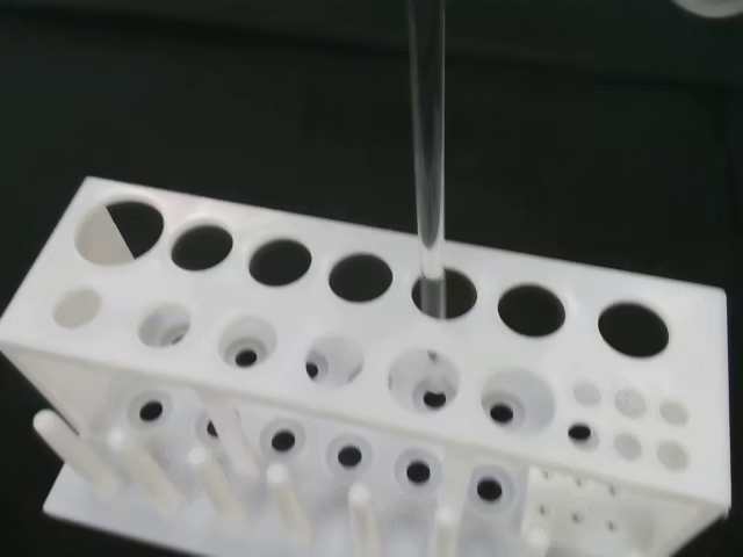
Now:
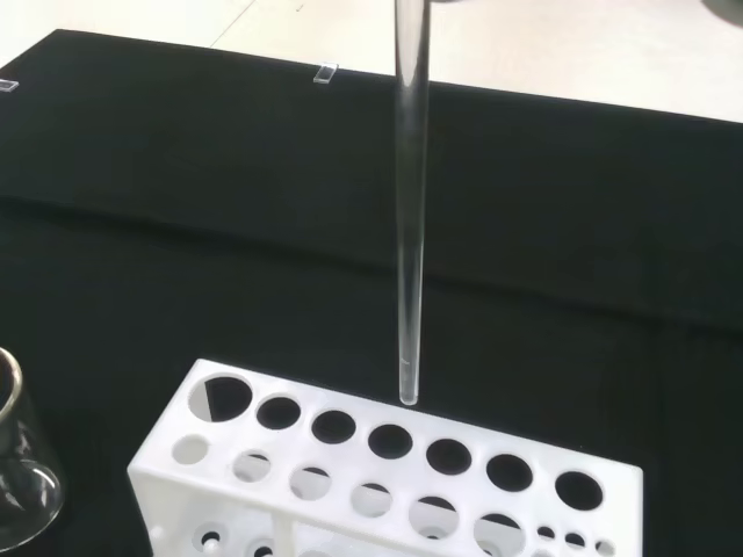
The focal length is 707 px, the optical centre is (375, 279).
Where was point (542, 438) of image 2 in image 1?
[574, 252]
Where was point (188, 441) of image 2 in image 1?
[75, 295]
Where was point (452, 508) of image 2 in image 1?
[450, 366]
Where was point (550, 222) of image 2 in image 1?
out of view
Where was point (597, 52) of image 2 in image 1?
out of view
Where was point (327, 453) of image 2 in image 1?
[272, 300]
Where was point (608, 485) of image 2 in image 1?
[677, 320]
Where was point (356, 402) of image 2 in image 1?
[313, 225]
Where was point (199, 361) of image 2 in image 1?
[87, 180]
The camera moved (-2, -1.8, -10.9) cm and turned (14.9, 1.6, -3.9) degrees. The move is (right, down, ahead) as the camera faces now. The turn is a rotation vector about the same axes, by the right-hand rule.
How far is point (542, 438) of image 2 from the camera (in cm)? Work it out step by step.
Match in image 1: (574, 252)
Lens distortion: small
Corrected for the turn = (574, 252) rotated by (-14.9, -1.6, 3.9) degrees = (553, 451)
Parallax in y = 451 - 438 = 13 px
Pixels from centre = 451 - 279 = 172 px
Depth = (focal length * move down - pixels from centre * move ahead) / parallax = (707 * (-1.8) - 172 * (-10.9)) / 13 = (-1272.6 - (-1874.8)) / 13 = 602.2 / 13 = 46.3 cm
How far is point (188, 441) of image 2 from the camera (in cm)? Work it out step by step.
Match in image 1: (75, 295)
Lens distortion: small
Corrected for the turn = (75, 295) rotated by (-14.9, -1.6, 3.9) degrees = (33, 463)
Parallax in x = 33 - 188 = -155 px
Pixels from centre = 33 - 375 = -342 px
Depth = (focal length * move right - pixels from centre * move ahead) / parallax = (707 * (-2) - (-342) * (-10.9)) / (-155) = (-1414 - 3727.8) / (-155) = -5141.8 / (-155) = 33.2 cm
